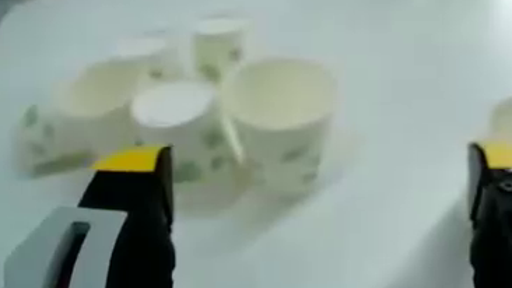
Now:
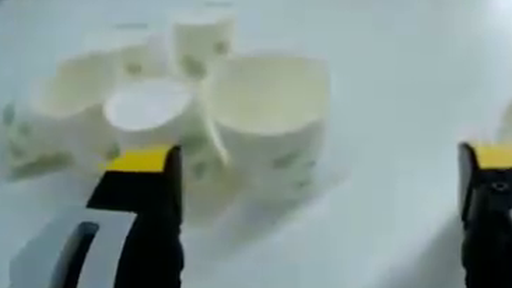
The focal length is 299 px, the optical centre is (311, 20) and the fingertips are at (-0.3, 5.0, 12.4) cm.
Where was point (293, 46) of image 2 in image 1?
[301, 54]
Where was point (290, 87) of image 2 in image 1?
[299, 90]
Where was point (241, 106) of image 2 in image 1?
[255, 107]
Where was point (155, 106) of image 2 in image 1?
[179, 107]
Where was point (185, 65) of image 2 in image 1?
[203, 70]
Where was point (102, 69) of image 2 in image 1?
[127, 73]
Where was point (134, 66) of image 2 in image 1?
[156, 71]
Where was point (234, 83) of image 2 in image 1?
[248, 85]
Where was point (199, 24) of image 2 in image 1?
[215, 33]
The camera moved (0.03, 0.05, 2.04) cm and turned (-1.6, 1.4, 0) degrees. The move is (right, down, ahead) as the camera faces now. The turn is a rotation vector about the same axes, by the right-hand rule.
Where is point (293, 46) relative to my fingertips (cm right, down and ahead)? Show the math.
In image 1: (301, 54)
Lens distortion: small
Corrected for the turn = (301, 54) rotated by (1.6, -1.4, 0) degrees = (294, 46)
Parallax in x = 294 - 293 = 1 px, too small to triangulate
Estimated depth ~ 35.9 cm
Right of the camera = (x - centre x) * depth / focal length = (293 - 311) * 35.9 / 299 = -2.2 cm
Down from the camera = (y - centre y) * depth / focal length = (46 - 20) * 35.9 / 299 = 3.1 cm
Offset = (right, down, depth) - fingertips = (-2.2, 3.1, 35.9) - (-0.3, 5.0, 12.4) = (-1.9, -1.9, 23.5) cm
Between the fingers? no
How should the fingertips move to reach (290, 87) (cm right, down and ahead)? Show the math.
In image 1: (299, 90)
Lens distortion: small
Corrected for the turn = (299, 90) rotated by (1.6, -1.4, 0) degrees = (292, 81)
Parallax in y = 81 - 87 = -6 px, too small to triangulate
Estimated depth ~ 16.0 cm
Right of the camera = (x - centre x) * depth / focal length = (290 - 311) * 16.0 / 299 = -1.1 cm
Down from the camera = (y - centre y) * depth / focal length = (87 - 20) * 16.0 / 299 = 3.6 cm
Offset = (right, down, depth) - fingertips = (-1.1, 3.6, 16.0) - (-0.3, 5.0, 12.4) = (-0.8, -1.4, 3.6) cm
Between the fingers? no
